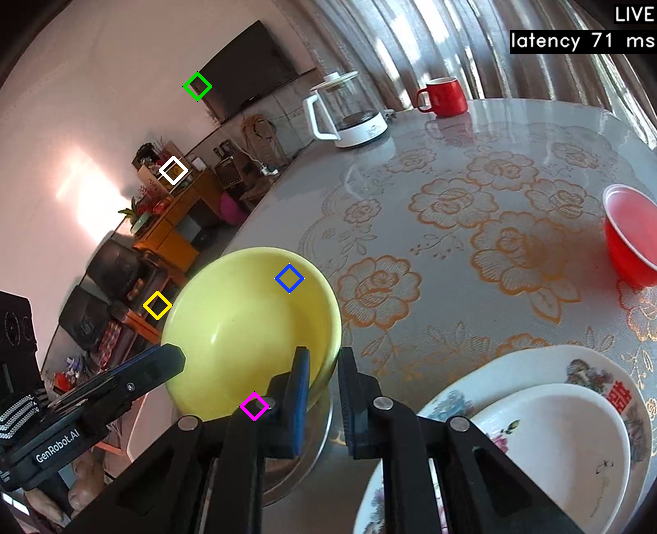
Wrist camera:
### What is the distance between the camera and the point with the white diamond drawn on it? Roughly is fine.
2.49 m

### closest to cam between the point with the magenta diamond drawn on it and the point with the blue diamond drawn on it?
the point with the magenta diamond drawn on it

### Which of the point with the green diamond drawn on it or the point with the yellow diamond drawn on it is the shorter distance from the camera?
the point with the green diamond drawn on it

